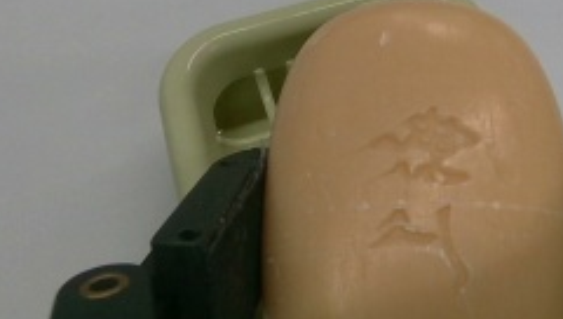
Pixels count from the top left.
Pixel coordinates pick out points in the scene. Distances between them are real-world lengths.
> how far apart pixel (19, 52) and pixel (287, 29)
95 millimetres
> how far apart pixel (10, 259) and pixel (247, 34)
86 millimetres
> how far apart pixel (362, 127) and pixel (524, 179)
26 millimetres
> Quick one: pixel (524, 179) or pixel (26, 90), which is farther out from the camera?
Pixel (26, 90)
